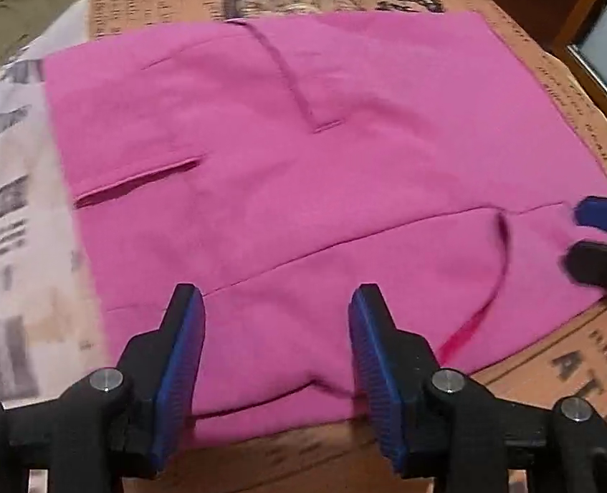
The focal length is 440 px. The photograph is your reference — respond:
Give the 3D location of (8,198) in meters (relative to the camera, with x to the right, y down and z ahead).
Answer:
(-0.129, -0.017, 0.162)

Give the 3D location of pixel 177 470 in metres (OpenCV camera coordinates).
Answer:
(-0.034, 0.064, 0.109)

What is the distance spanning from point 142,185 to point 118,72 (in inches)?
2.32

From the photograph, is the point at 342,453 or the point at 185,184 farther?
the point at 185,184

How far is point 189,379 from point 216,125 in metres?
0.100

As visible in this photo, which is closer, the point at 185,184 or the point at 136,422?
the point at 136,422

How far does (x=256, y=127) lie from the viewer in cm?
16.3

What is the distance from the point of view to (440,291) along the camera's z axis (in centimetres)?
13.3

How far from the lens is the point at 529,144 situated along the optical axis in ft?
0.786

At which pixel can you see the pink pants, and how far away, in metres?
(312, 170), 0.157 metres

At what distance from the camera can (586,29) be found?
1.098 meters

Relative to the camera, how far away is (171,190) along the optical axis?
0.479 ft

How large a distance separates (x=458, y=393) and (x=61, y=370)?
120 millimetres

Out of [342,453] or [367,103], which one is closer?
[342,453]

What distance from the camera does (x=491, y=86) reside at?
270 millimetres

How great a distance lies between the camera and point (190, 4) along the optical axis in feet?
0.847

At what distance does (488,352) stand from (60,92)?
19.2cm

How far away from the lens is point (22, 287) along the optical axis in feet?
0.461
